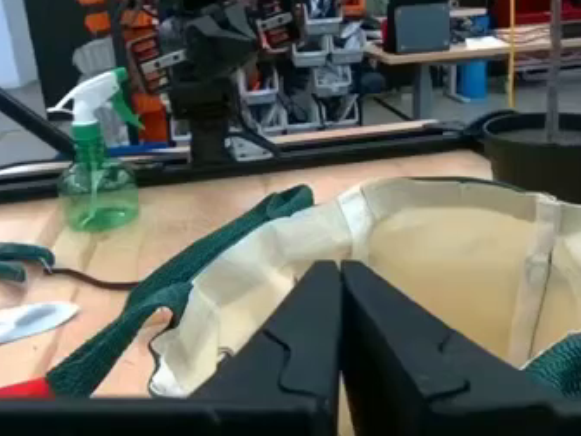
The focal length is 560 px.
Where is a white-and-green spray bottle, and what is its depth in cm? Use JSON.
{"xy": [97, 189], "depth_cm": 60.7}
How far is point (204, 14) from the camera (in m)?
0.572
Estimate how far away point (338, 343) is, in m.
0.074
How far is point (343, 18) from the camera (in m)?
2.240
